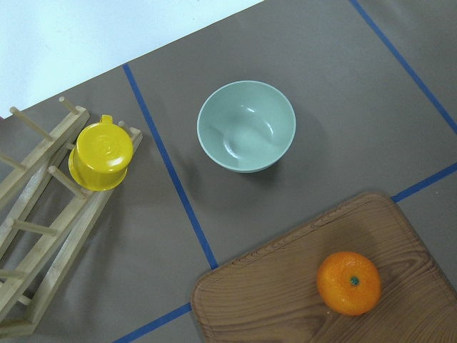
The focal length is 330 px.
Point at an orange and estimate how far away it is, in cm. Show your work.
Location: (348, 276)
Opposite edges: (317, 283), (380, 283)
Size in pixels = 380 − 317 = 63 px
Real size ≈ 6.9 cm
Distance from the camera = focal length × real size / size in pixels = 330 × 6.9 / 63 = 36.1 cm
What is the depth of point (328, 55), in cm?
54.2
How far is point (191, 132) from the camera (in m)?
0.518
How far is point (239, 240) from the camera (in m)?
0.457
